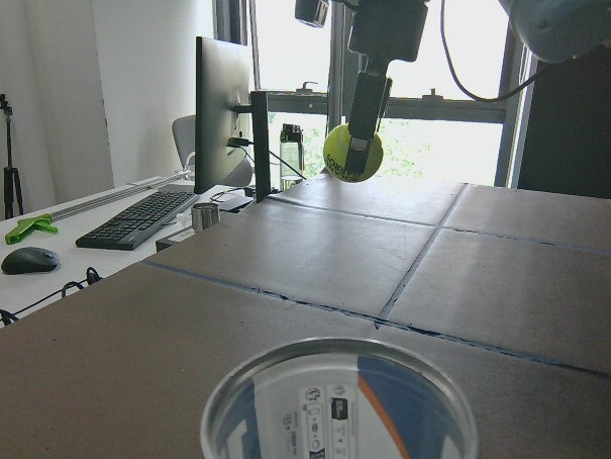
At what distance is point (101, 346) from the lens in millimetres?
530

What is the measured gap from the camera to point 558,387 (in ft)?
1.537

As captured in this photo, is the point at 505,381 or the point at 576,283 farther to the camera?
the point at 576,283

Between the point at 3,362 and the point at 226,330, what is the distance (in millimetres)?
238

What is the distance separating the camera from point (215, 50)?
1.013 metres

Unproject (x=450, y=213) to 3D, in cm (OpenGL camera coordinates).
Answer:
(31.5, 3.4, -101.9)

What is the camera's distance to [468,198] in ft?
3.724

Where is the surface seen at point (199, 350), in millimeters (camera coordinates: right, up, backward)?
(-118, -135, -523)

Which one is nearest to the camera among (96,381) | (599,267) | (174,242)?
(96,381)

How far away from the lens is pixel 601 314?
0.606 metres

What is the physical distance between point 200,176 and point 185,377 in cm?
59.3

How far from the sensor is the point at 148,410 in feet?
1.415

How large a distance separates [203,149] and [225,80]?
8.39 inches

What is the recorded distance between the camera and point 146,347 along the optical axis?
529 mm

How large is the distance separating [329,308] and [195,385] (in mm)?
212

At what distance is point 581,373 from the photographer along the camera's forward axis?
1.609 ft

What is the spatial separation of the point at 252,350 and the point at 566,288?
464mm

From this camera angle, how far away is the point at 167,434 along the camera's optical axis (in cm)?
40.4

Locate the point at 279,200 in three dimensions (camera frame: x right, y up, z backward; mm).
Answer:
(-62, 67, -1102)

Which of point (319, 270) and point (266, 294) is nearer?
point (266, 294)

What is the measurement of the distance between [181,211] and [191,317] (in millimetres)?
786

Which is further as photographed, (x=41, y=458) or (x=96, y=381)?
(x=96, y=381)

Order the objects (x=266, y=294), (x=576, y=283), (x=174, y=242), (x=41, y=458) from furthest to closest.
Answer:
1. (x=174, y=242)
2. (x=576, y=283)
3. (x=266, y=294)
4. (x=41, y=458)
